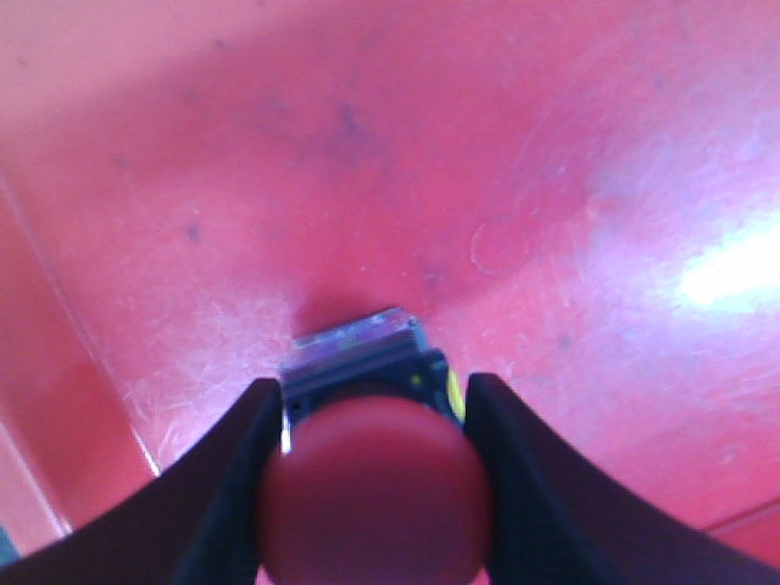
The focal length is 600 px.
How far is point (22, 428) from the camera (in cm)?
14.9
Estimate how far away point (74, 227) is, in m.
0.169
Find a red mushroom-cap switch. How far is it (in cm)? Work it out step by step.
Pixel: (378, 499)
Opposite edges: (260, 490), (489, 490)
Apparent span = 489 - 260 = 229 px
True span: about 3.7 cm
Depth = focal length * true span / apparent span = 600 * 3.7 / 229 = 9.7 cm
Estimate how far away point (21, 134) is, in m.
0.164
